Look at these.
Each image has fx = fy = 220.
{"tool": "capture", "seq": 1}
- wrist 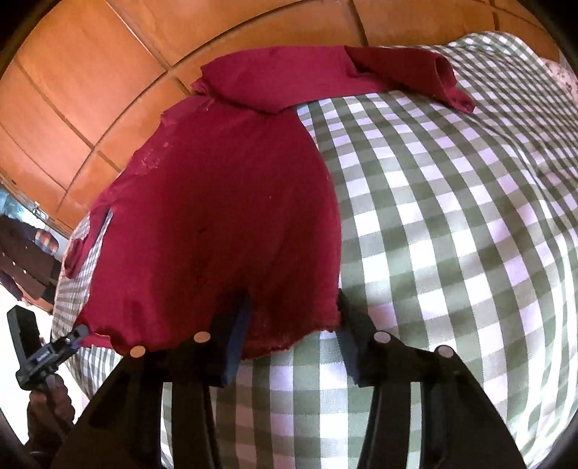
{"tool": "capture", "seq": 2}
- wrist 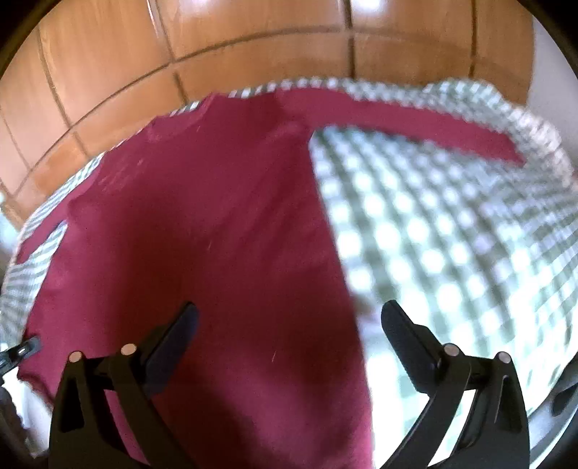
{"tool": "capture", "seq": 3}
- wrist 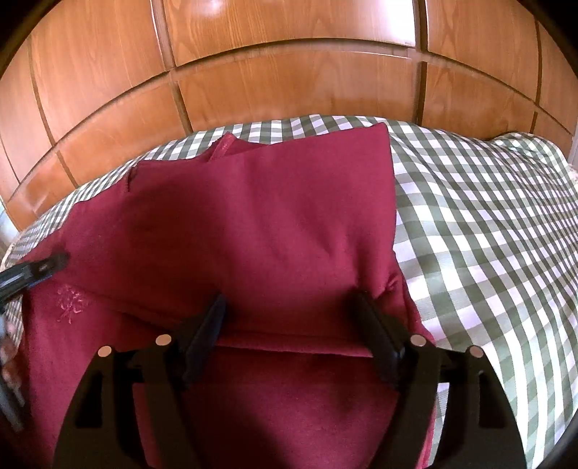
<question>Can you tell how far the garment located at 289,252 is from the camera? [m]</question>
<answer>0.124 metres</answer>
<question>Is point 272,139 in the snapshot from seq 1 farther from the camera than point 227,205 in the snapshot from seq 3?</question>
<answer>yes</answer>
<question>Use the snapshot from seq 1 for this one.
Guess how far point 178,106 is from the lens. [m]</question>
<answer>0.327 metres</answer>
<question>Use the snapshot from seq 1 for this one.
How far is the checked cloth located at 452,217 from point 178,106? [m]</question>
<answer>0.446 metres</answer>
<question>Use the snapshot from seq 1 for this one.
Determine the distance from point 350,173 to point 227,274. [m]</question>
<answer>0.115 metres</answer>
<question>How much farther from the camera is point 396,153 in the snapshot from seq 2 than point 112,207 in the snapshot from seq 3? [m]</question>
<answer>0.039 metres</answer>
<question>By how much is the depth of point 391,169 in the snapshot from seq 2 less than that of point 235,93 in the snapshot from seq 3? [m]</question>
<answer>0.080 metres</answer>
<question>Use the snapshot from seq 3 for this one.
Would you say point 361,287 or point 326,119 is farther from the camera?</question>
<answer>point 326,119</answer>
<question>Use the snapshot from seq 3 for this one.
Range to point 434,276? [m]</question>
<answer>0.123 metres</answer>
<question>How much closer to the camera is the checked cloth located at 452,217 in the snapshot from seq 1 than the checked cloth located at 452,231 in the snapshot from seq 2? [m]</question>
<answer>0.042 metres</answer>
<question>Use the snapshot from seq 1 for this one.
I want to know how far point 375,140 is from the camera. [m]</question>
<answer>0.165 metres</answer>
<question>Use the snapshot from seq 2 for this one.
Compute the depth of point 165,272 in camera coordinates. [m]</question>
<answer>0.171 metres</answer>
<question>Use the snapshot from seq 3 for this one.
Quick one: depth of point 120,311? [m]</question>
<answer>0.118 metres</answer>
